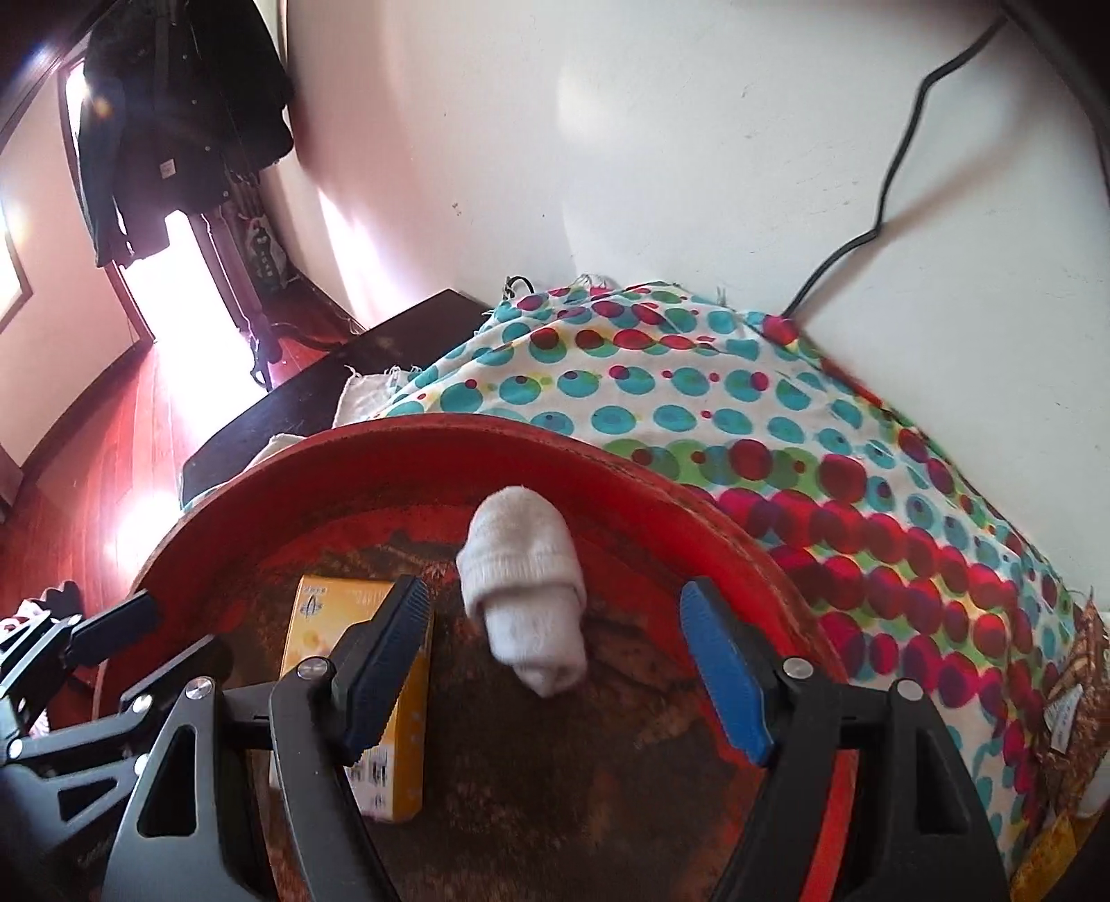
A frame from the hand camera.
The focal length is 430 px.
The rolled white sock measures 4.2 centimetres across.
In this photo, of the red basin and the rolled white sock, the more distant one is the red basin.
